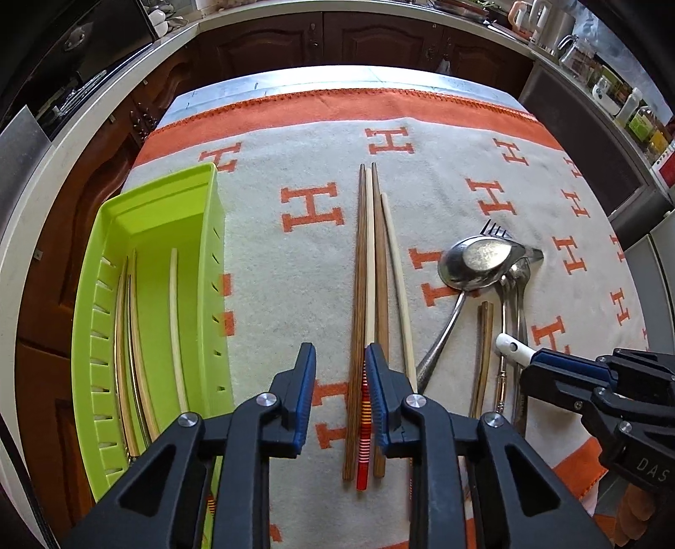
Going straight from point (456, 392) to the cream blanket at (422, 168) covers 19.3 cm.
Relative to the camera, point (298, 144) sits at a depth of 22.4 cm.
Point (339, 81) lies at a distance from point (527, 271) of about 34.4 cm.
Along the camera's viewing axis, the cream blanket at (422, 168) is 21.6 cm out.
Comparing how far point (339, 81) and point (527, 271) are from the camera, the farther is point (339, 81).
The distance between the lens and point (392, 219) is 19.4 cm.
Relative to the camera, point (148, 275) sits at a depth of 16.9 cm.
